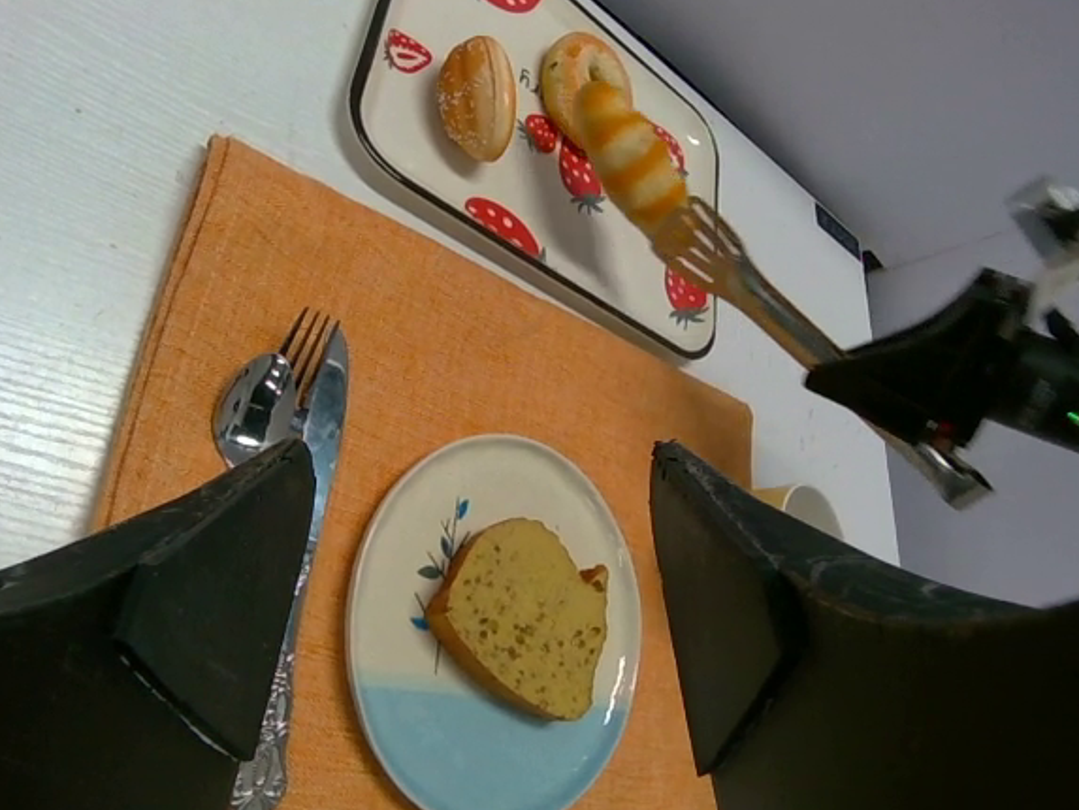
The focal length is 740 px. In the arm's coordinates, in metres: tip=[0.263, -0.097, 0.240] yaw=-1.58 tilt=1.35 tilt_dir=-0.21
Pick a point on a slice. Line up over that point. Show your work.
Slice: pixel (516, 613)
Going straight down, the gripper lands at: (132, 566)
Gap right in the image ≈ 0.181 m
Gap up in the image ≈ -0.009 m
Image right, in the arm's axes = (cos(yaw), sin(yaw)) = (cos(-1.58), sin(-1.58)) = (-0.009, -1.000)
Image up, in the arm's axes = (-sin(yaw), cos(yaw)) = (1.000, -0.009)
Move = gap right * image right + gap up * image up = 0.181 * (-0.009, -1.000) + (-0.009) * (1.000, -0.009) = (-0.011, -0.181) m
Goal = tip + move = (0.263, -0.097) + (-0.011, -0.181) = (0.252, -0.278) m
Distance to move = sqrt((-0.011)^2 + (-0.181)^2) = 0.181 m
Already lined up (within 0.02 m)? 0.181 >= 0.02, so no
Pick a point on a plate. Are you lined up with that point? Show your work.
Plate: pixel (458, 752)
Going straight down, the gripper lands at: (132, 566)
Gap right in the image ≈ 0.166 m
Gap up in the image ≈ -0.075 m
Image right, in the arm's axes = (cos(yaw), sin(yaw)) = (cos(-1.58), sin(-1.58)) = (-0.009, -1.000)
Image up, in the arm's axes = (-sin(yaw), cos(yaw)) = (1.000, -0.009)
Move = gap right * image right + gap up * image up = 0.166 * (-0.009, -1.000) + (-0.075) * (1.000, -0.009) = (-0.076, -0.165) m
Goal = tip + move = (0.263, -0.097) + (-0.076, -0.165) = (0.187, -0.262) m
Distance to move = sqrt((-0.076)^2 + (-0.165)^2) = 0.182 m
Lined up (within 0.02 m)? 0.182 >= 0.02, so no
